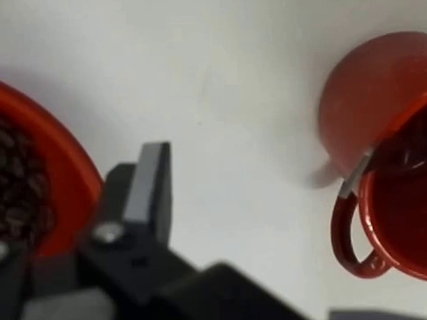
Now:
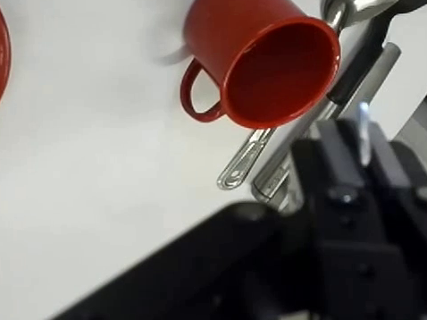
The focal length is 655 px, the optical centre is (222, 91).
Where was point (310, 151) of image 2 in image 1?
on the gripper
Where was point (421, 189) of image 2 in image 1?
on the gripper
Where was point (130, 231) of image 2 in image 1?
out of view
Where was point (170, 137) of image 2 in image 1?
out of view
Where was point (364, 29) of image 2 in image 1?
out of view
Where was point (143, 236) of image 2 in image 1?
out of view
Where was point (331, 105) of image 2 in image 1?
out of view
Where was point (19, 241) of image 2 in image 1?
out of view
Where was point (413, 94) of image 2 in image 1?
out of view
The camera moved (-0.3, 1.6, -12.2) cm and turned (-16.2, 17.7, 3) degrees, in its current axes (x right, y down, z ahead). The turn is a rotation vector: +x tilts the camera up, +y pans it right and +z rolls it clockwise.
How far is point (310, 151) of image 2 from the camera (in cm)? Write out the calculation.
In image 1: it moves with the camera, so can't triangulate
Depth: about 16.2 cm
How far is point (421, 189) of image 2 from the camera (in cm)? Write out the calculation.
In image 1: it moves with the camera, so can't triangulate
Depth: about 13.3 cm
